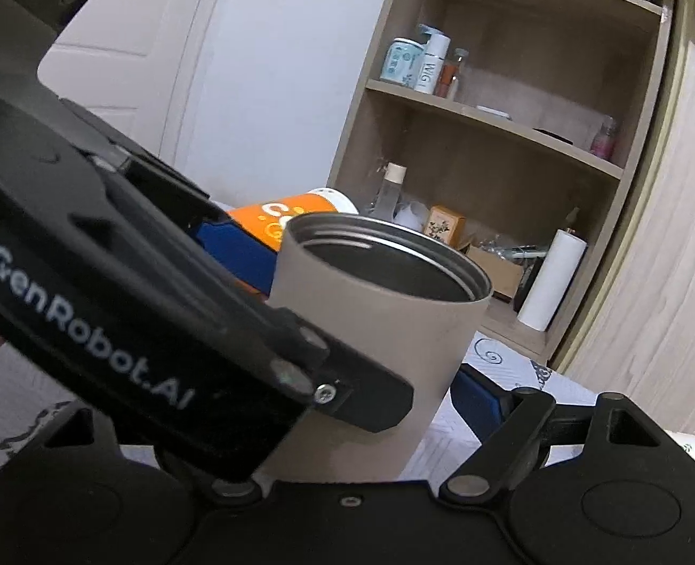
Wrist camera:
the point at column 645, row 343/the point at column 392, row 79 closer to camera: the point at column 645, row 343
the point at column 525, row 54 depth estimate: 29.3 in
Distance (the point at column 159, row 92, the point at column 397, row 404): 57.6 in
